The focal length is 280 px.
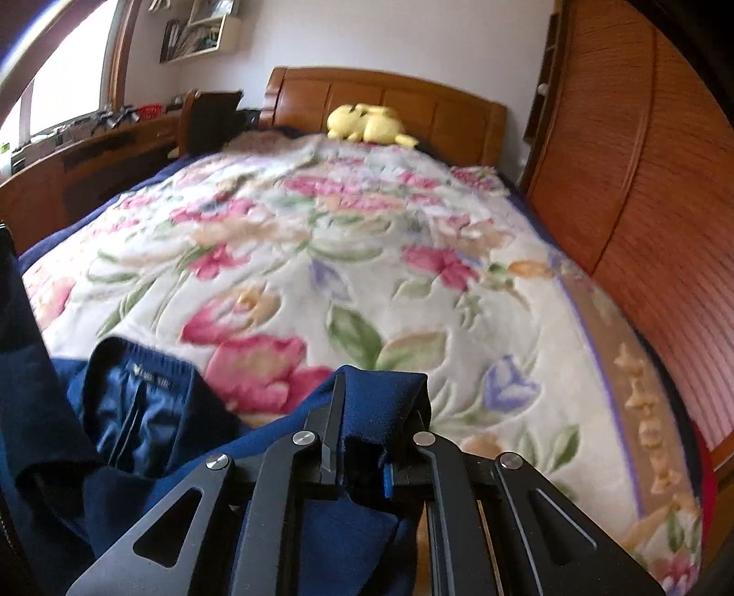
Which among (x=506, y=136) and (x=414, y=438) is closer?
(x=414, y=438)

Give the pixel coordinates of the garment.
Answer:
[348,527]

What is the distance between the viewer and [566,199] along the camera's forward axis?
84.5 cm

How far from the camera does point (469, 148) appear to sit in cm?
132.6

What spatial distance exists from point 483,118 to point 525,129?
0.950ft

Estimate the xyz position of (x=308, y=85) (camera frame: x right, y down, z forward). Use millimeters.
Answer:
(-339, -1279, 1197)

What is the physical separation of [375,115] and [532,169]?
32.28 inches

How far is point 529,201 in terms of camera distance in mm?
1140

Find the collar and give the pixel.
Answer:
(147, 390)

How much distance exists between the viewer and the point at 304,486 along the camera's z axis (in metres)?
0.06

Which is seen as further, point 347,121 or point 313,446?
point 347,121

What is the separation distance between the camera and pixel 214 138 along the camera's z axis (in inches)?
38.96

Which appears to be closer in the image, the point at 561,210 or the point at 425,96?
the point at 561,210

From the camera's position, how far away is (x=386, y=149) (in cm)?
116.5

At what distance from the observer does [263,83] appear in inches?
48.16

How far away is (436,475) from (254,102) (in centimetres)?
196.7

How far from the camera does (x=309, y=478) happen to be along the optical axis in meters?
0.06

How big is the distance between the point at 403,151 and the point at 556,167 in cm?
71.2

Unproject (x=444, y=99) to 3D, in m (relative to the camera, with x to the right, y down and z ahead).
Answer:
(0.416, -1.174, 1.205)
